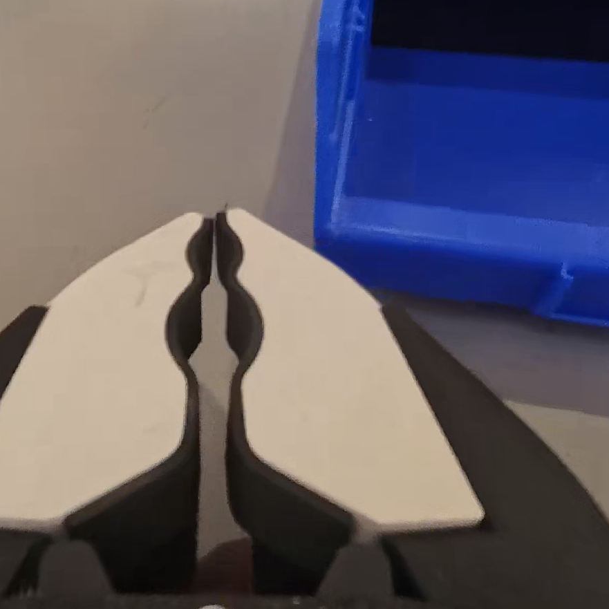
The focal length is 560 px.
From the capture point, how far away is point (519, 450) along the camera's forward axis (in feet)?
0.258

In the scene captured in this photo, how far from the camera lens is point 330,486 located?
0.229 ft

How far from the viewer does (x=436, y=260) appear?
0.159 metres

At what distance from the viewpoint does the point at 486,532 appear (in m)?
0.069

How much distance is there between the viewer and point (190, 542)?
15.9 centimetres

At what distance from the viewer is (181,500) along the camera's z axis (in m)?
0.073

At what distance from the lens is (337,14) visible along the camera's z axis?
12.0cm
